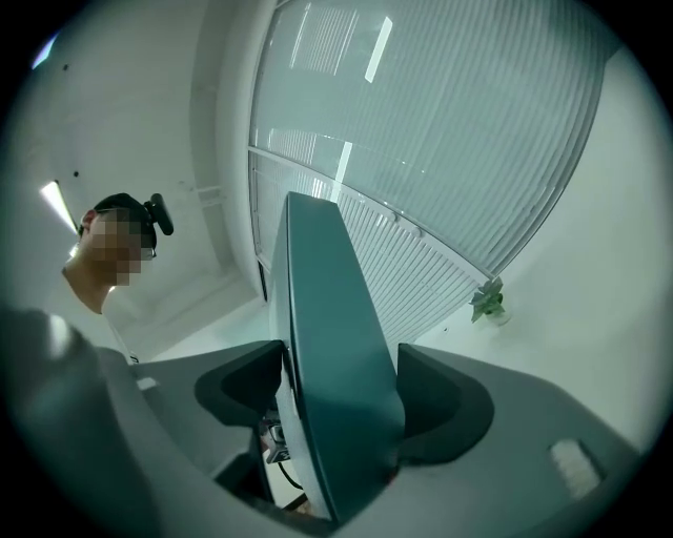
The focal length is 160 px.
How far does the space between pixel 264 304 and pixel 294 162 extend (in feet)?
6.704

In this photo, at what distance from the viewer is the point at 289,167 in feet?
2.462

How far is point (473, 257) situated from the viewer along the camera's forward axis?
0.399m

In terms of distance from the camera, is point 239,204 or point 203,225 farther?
point 203,225

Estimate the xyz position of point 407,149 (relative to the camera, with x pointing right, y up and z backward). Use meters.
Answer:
(0.205, 0.351, -0.391)

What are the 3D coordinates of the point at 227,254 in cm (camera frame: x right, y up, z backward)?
(-185.4, 20.1, -234.2)

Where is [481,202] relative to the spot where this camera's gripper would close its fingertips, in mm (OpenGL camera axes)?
(393, 228, -222)

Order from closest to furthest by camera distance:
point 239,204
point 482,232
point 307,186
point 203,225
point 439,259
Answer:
point 482,232 < point 439,259 < point 307,186 < point 239,204 < point 203,225

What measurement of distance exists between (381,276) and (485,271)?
0.390 m

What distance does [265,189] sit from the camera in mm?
1015

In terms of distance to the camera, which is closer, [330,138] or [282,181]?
[330,138]

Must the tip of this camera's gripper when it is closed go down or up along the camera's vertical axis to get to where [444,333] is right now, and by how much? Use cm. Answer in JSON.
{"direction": "down", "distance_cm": 16.2}

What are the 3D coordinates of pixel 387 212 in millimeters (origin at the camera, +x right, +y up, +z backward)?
(167, 186, -519)

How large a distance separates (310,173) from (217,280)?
264.5 centimetres

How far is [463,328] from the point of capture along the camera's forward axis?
0.357 meters

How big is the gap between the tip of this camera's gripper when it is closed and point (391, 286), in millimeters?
591

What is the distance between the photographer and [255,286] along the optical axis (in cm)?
217.4

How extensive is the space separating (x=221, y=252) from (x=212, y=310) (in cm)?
92.2

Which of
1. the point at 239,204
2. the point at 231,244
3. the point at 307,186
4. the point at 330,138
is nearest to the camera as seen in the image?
the point at 330,138

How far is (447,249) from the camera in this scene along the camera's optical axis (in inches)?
16.88

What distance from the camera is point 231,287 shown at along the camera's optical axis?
7.686 feet

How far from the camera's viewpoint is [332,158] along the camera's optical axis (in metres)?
0.563

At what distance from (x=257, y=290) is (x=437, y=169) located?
2.451 metres

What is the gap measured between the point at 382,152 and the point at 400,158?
0.064m

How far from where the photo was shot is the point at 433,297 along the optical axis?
0.538 metres

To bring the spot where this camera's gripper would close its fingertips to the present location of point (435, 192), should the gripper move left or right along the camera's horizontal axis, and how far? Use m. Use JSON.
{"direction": "right", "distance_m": 0.291}

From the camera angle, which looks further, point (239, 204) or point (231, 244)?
point (231, 244)
